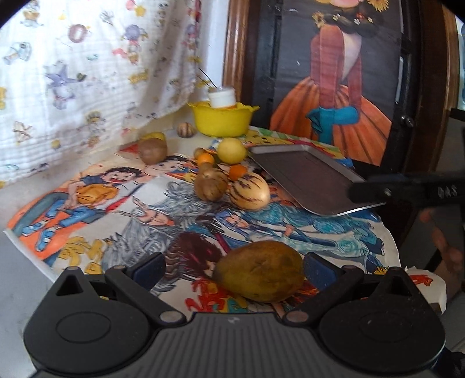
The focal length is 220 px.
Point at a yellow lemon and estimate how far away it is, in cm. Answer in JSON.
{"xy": [231, 150], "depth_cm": 43.0}
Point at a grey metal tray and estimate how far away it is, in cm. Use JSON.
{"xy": [312, 177], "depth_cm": 41.8}
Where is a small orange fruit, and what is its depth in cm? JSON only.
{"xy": [236, 169], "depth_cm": 36.9}
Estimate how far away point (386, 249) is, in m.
0.23
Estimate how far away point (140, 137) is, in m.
0.48
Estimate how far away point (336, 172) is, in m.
0.45
